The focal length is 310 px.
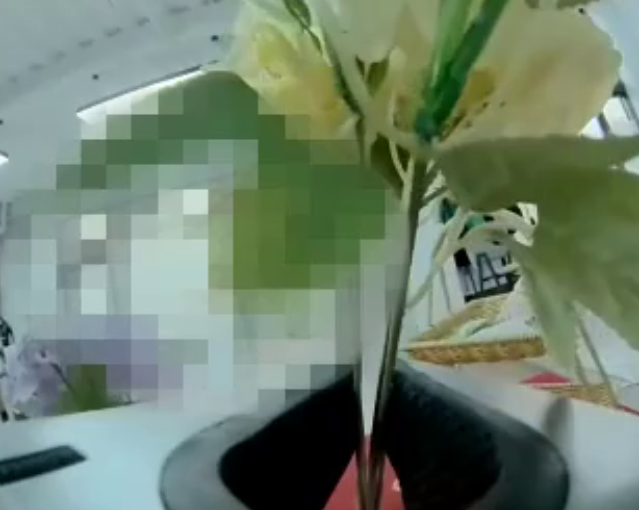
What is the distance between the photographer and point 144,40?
5.739 feet

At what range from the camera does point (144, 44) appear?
176.8 centimetres

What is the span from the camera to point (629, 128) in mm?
3176

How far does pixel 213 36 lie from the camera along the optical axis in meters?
1.796

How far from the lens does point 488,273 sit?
270.8 cm
